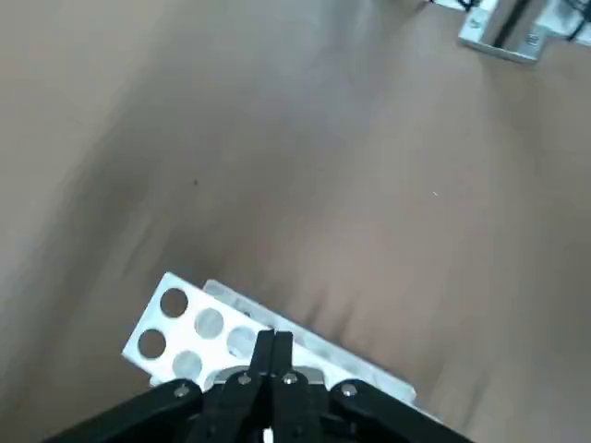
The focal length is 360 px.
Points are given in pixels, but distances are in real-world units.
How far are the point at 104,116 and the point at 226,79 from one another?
155mm

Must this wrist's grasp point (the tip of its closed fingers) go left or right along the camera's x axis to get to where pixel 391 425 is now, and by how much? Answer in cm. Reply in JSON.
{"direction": "right", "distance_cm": 3.2}

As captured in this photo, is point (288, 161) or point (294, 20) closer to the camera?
point (288, 161)

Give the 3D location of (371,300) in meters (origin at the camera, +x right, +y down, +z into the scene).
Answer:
(0.071, 0.073, 0.339)

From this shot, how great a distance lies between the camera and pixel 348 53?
39.5cm

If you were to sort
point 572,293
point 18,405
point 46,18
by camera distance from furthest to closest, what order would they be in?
point 46,18, point 18,405, point 572,293

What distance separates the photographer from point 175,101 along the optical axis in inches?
16.36

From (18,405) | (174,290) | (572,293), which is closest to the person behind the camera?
(174,290)

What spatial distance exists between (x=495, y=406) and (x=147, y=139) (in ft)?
1.447

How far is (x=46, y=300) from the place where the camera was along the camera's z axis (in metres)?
0.388

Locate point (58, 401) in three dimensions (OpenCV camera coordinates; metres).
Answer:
(-0.243, 0.183, 0.363)

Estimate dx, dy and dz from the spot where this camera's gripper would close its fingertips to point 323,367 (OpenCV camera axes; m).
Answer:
(0.027, 0.045, 0.089)

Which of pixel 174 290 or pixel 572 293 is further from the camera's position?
pixel 572 293

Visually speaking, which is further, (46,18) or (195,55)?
(46,18)

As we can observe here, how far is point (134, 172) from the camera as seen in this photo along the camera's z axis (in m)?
0.405

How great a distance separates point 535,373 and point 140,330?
33.0cm

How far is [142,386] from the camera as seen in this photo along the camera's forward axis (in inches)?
13.92

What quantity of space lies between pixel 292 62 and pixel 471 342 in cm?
34.3

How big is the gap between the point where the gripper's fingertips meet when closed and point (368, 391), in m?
0.062

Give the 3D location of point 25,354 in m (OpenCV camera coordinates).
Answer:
(-0.289, 0.141, 0.379)

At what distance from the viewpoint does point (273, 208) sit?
37.1 cm

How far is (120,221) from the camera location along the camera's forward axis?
1.293ft

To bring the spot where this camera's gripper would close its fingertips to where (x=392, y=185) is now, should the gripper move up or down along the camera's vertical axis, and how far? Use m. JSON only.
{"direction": "up", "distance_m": 0.093}

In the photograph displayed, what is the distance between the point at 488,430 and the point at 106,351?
14.52 inches

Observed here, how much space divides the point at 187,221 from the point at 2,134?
280 millimetres

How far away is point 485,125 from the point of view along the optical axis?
357mm

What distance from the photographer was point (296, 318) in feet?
1.132
